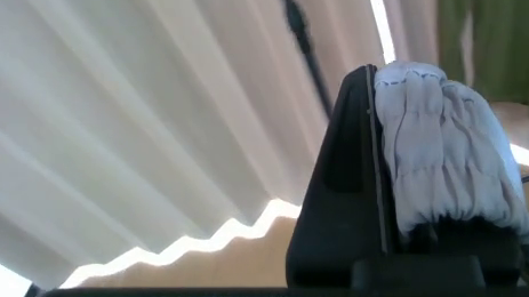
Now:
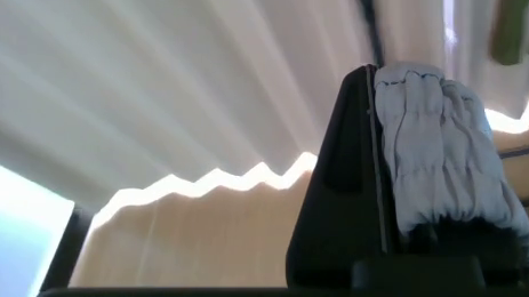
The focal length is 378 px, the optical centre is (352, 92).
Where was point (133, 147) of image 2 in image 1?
[100, 211]
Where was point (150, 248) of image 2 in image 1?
out of view
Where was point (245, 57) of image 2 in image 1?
[209, 109]
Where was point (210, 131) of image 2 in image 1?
[179, 189]
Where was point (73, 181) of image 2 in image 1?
[35, 254]
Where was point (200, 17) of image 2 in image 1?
[165, 71]
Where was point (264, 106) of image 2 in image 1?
[231, 160]
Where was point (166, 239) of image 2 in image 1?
out of view
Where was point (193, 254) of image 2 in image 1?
out of view
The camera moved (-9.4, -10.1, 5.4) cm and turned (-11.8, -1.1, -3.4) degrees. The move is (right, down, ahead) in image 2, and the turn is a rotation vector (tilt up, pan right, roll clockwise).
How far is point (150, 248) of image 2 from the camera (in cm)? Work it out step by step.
Same point in image 1: out of view, so can't triangulate
Depth ≈ 136.4 cm
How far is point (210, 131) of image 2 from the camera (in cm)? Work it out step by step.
Same point in image 1: (179, 189)
Lens distortion: small
Without the rotation = (179, 189) rotated by (11.8, 1.1, 3.4) degrees = (189, 99)
Disparity in y = 99 − 131 = -32 px
Pixels from centre = 99 − 92 = 7 px
Depth = (focal length × move down − pixels from centre × move ahead) ÷ disparity = (378 × (-10.1) − 7 × 5.4) ÷ (-32) = (-3817.8 − 37.8) ÷ (-32) = -3855.6 ÷ (-32) = 120.5 cm
